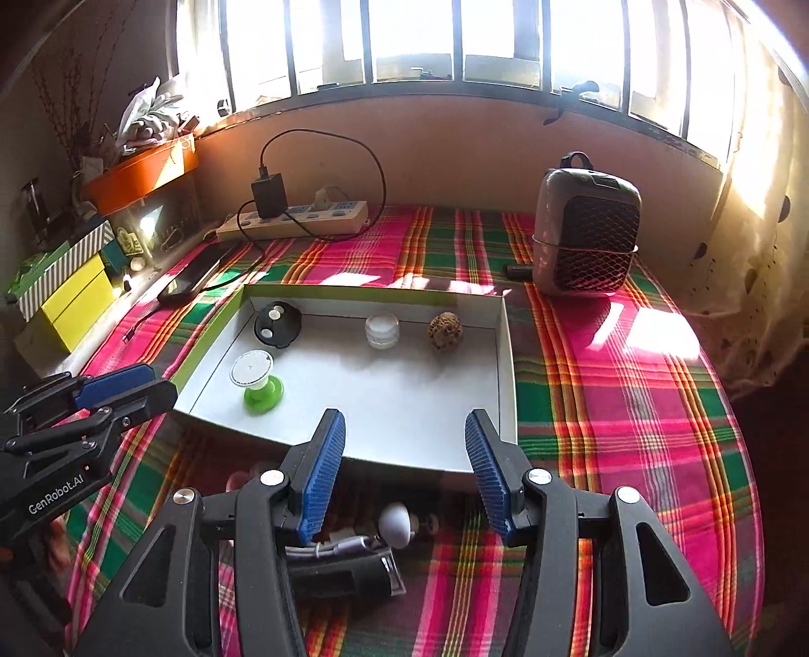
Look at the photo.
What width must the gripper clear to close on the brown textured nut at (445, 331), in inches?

The brown textured nut at (445, 331): about 1.0 in.

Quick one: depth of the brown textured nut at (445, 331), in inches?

Approximately 8.9 in.

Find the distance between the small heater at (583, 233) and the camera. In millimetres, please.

That's 236 mm.

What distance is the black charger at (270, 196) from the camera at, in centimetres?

Approximately 41.4 cm.

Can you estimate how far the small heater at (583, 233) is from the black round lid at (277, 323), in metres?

About 0.284 m.

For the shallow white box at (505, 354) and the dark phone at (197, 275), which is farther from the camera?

It would be the dark phone.

